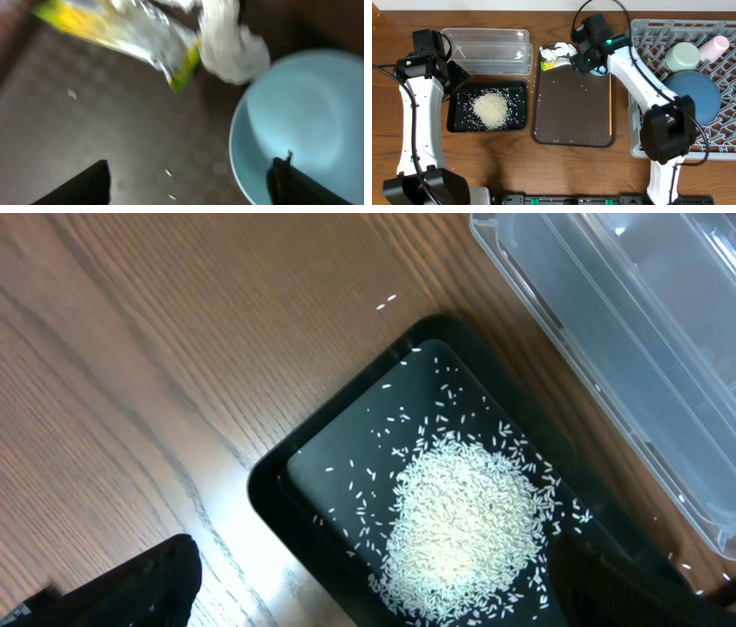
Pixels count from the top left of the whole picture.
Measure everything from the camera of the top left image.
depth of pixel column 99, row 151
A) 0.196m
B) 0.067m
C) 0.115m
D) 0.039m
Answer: A)
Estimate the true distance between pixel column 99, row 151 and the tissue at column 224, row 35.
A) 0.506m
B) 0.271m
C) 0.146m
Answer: C)
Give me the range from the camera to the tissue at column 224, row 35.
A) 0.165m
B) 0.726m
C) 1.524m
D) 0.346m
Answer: A)
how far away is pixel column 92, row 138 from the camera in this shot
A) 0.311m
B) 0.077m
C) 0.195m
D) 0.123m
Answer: C)
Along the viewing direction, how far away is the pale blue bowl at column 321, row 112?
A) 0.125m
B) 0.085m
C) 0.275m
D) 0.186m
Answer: D)
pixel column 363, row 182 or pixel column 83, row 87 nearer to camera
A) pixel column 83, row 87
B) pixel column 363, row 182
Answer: B)
